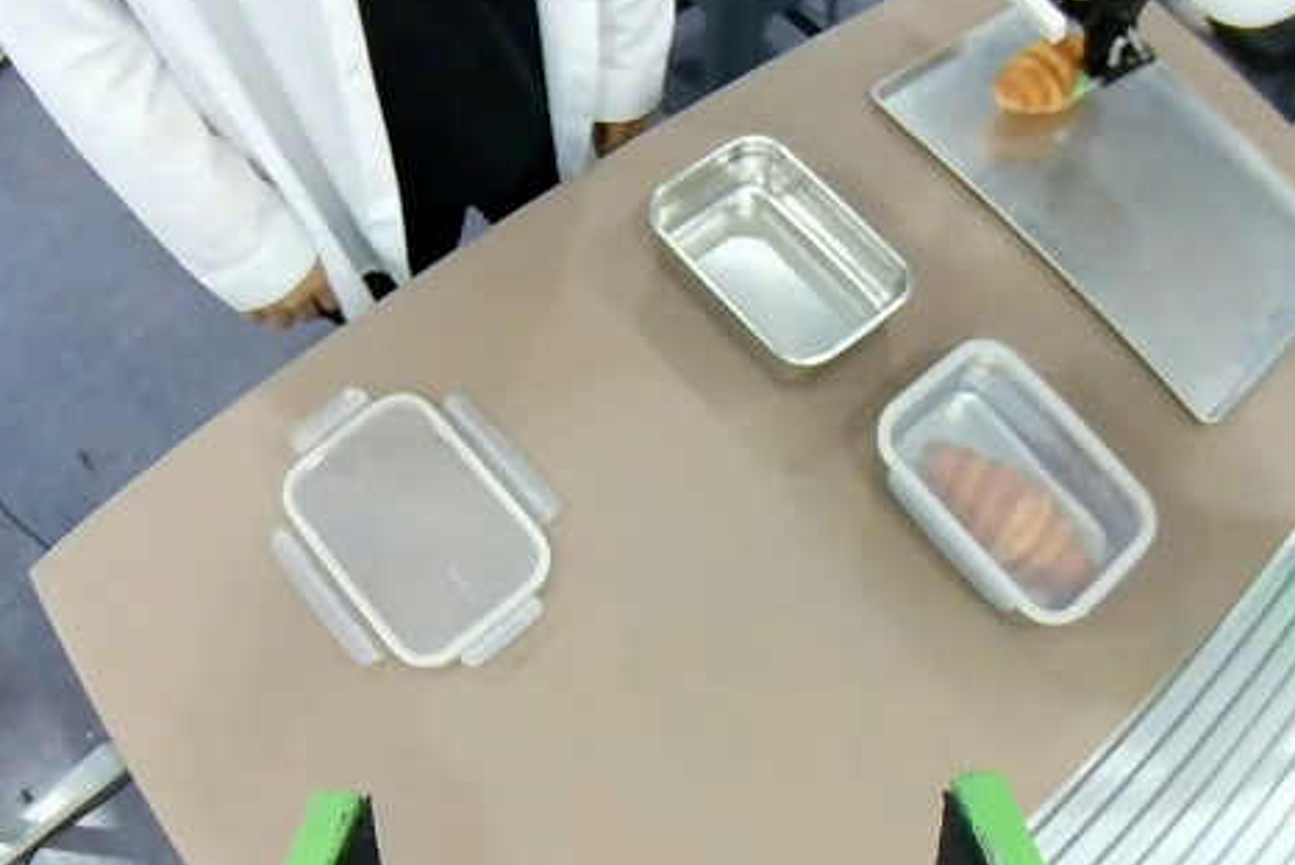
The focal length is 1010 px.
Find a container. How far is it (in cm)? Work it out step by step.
Position in the image: (801, 276)
Edge pixels: (690, 168), (859, 337)
Apparent size = √((859 - 690)² + (337 - 168)²) = 239 px
True size ≈ 18.3 cm
Depth = focal length · true size / apparent size = 1010 · 18.3 / 239 = 77.3 cm
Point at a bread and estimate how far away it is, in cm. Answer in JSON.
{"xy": [1010, 513], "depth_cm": 66.7}
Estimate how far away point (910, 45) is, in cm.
84.6
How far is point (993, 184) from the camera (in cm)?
79.6
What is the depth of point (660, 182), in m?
0.787
